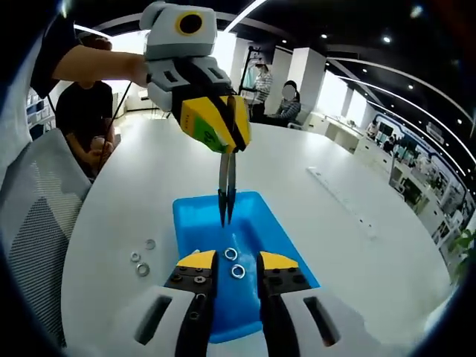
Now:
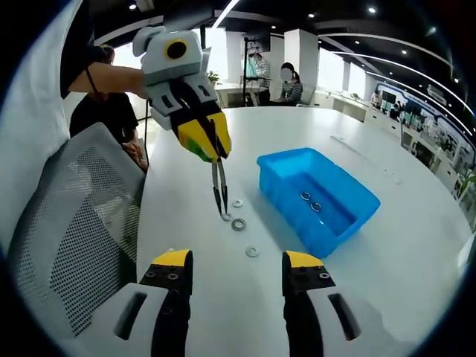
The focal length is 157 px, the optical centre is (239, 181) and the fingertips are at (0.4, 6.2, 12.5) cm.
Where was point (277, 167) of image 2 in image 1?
[197, 214]
